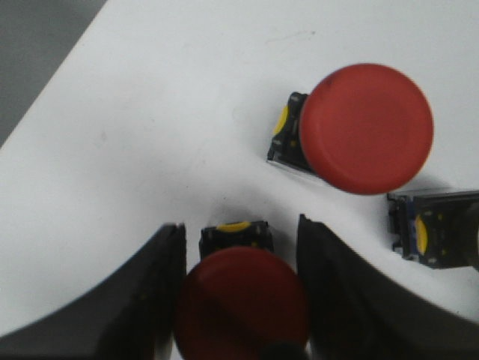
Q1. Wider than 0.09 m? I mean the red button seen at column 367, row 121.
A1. No

